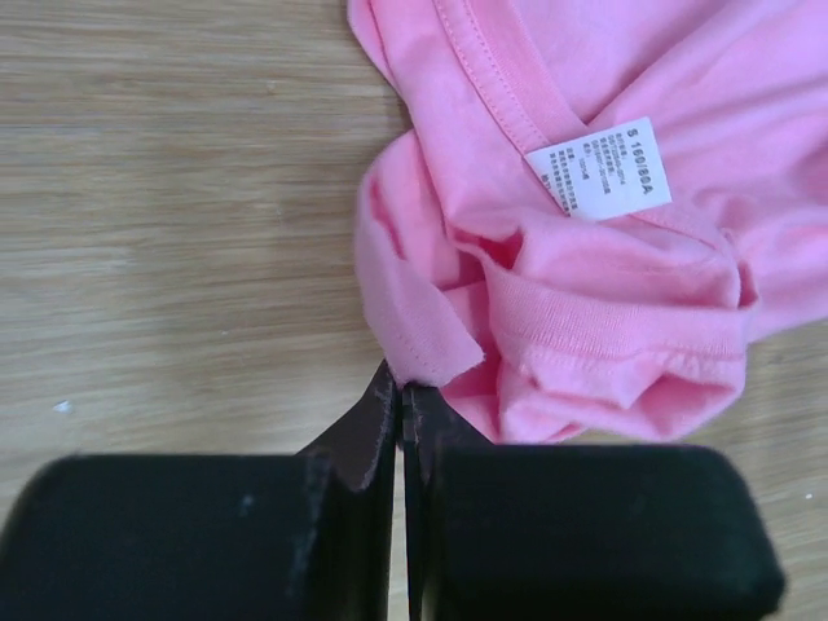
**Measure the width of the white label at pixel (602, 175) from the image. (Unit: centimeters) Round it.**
Approximately 3 cm.

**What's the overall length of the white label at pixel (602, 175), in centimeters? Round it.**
around 4 cm

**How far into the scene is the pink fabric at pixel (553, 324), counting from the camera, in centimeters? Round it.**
16 cm from the camera.

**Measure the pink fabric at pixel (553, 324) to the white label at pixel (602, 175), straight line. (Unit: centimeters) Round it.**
They're about 6 cm apart.

